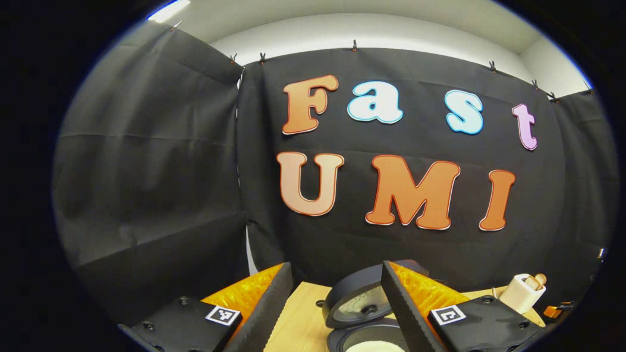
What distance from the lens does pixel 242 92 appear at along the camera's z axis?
0.96 m

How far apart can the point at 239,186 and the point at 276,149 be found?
1.007 feet

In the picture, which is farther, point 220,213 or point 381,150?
point 220,213

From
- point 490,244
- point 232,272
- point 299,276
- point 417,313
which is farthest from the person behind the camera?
point 299,276

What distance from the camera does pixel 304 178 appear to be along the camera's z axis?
2.792 ft

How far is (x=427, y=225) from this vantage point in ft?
2.12

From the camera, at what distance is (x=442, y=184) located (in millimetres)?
625

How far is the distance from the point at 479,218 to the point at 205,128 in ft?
4.25

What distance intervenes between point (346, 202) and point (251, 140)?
0.60 meters

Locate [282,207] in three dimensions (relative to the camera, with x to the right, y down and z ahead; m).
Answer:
(-0.160, 0.181, 0.945)

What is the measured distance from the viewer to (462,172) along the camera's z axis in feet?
1.95

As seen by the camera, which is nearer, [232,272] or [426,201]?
[426,201]

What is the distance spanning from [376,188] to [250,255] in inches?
32.84

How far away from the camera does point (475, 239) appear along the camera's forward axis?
0.56 meters

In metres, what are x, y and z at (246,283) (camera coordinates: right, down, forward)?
(-0.048, 0.082, 0.105)

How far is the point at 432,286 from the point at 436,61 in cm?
103.8

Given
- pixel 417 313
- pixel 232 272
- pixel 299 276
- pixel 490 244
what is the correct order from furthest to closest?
1. pixel 299 276
2. pixel 232 272
3. pixel 490 244
4. pixel 417 313

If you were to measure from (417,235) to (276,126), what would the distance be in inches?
33.62

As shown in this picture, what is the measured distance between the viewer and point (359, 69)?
750mm

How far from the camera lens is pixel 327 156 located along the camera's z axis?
795mm

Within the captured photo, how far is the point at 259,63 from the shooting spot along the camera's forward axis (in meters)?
0.95

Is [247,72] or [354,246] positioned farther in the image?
[247,72]

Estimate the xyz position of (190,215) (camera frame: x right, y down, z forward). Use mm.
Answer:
(-503, 168, 642)
